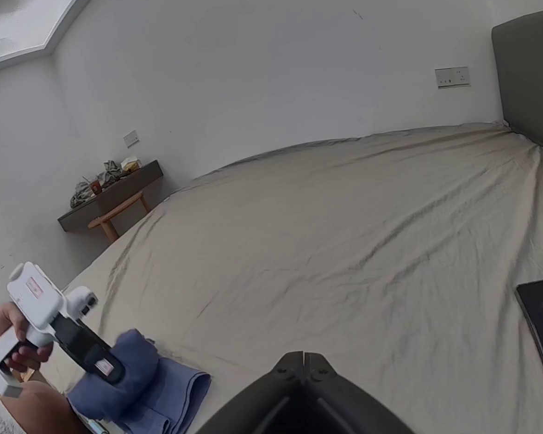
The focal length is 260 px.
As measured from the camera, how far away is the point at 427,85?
1.055 m

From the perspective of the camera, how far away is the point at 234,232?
0.767 meters

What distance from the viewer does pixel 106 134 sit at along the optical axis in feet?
6.519

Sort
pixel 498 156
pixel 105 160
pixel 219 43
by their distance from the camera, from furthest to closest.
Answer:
pixel 105 160 > pixel 219 43 > pixel 498 156

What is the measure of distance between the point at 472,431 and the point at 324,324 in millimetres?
253

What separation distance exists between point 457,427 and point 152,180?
208.1 cm

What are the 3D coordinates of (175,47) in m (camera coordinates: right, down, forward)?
(-0.632, -1.092, 1.419)

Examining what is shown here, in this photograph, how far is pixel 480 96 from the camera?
0.951 metres

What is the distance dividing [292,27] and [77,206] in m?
1.973

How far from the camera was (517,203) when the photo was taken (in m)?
0.413

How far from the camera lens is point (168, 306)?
55.3 centimetres

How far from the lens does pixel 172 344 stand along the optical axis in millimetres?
434

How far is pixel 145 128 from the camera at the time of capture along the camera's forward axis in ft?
5.968

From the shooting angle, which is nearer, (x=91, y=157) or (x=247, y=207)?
(x=247, y=207)

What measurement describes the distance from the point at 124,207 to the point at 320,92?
1301mm

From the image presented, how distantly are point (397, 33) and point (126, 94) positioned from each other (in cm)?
185.2

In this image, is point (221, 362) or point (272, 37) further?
point (272, 37)

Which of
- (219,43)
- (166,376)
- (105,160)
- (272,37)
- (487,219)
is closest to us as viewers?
(166,376)

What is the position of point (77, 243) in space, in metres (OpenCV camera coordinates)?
(-1.827, 0.192, 2.045)

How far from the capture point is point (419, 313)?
31.2cm

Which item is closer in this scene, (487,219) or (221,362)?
(221,362)

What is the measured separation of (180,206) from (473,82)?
1.602 meters

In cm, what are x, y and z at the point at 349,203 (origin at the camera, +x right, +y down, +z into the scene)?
(20.5, -3.7, 67.9)
